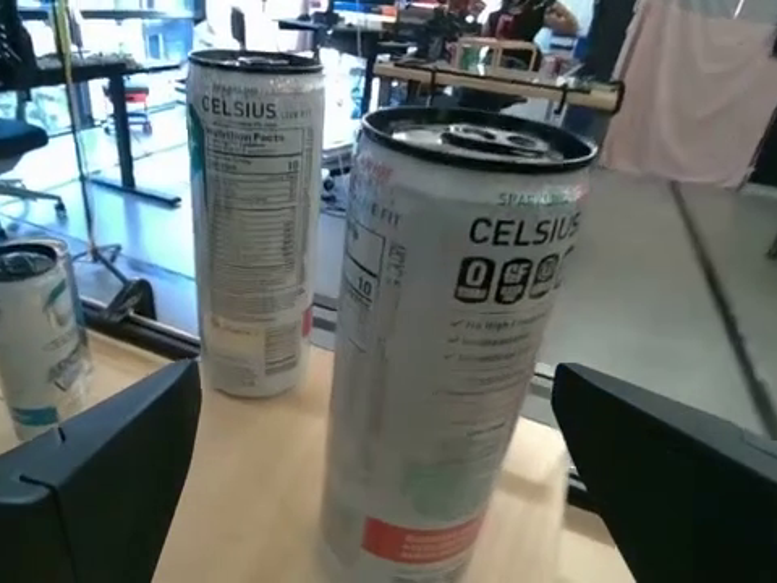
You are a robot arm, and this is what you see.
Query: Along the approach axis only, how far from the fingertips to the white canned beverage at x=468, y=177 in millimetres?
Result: Approx. 12 millimeters
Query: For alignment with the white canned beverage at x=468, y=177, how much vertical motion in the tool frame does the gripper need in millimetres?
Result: Up: 40 millimeters
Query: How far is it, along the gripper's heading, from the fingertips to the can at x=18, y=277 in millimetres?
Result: Approx. 223 millimeters
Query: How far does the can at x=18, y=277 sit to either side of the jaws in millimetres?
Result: Left: 220 millimeters
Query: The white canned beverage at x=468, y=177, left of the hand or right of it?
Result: Right
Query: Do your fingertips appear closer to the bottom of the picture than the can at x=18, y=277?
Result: Yes
